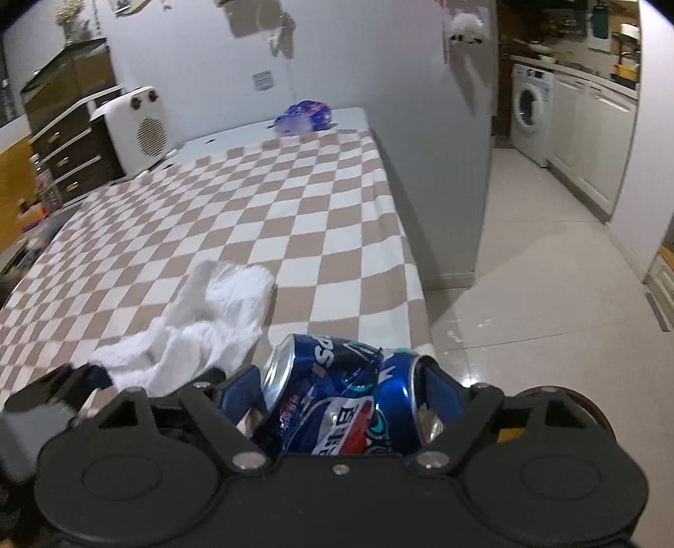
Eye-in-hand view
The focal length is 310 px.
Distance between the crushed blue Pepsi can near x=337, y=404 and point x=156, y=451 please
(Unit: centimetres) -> ~7.1 cm
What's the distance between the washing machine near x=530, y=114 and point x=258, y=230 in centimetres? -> About 271.8 cm.
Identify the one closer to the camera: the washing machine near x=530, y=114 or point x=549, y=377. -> Point x=549, y=377 sits closer.
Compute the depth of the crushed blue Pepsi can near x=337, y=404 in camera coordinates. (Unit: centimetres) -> 11.1 cm, roughly.
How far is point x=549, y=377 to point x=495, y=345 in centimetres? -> I'd say 24.5 cm.
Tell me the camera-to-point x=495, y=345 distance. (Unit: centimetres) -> Looks like 104.9 cm.
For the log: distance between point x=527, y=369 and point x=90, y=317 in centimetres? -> 119.3 cm or so.
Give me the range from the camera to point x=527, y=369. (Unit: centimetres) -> Roughly 95.7 cm.
